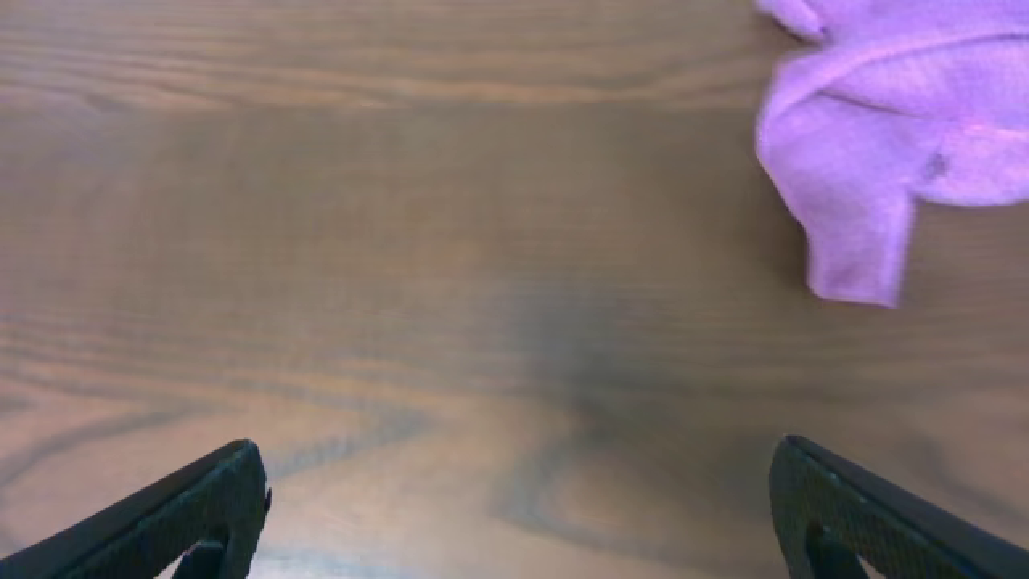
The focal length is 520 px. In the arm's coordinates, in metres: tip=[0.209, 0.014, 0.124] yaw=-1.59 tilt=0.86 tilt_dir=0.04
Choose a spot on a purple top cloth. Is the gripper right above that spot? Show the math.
Purple top cloth: at (894, 119)
Spot straight below the gripper: (529, 506)
Offset right in the image ≈ 0.180 m
Offset up in the image ≈ 0.173 m
Image right, in the arm's axes = (cos(yaw), sin(yaw)) = (cos(-1.59), sin(-1.59)) = (-0.019, -1.000)
Image up, in the arm's axes = (-sin(yaw), cos(yaw)) = (1.000, -0.019)
Move = offset right × image right + offset up × image up = 0.180 × (-0.019, -1.000) + 0.173 × (1.000, -0.019) = (0.170, -0.183) m
Target = tip + move = (0.209, 0.014) + (0.170, -0.183) = (0.379, -0.169) m
Distance to move = √(0.170² + (-0.183)²) = 0.250 m
Lined up (within 0.02 m)? 0.250 ≥ 0.02, so no
